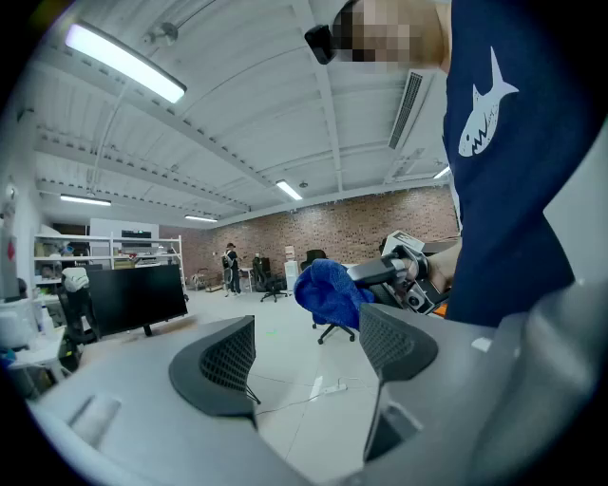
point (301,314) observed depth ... 8.0 ft.
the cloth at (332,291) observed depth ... 0.6 ft.
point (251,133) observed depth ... 5.8 ft.
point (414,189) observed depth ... 11.9 ft.
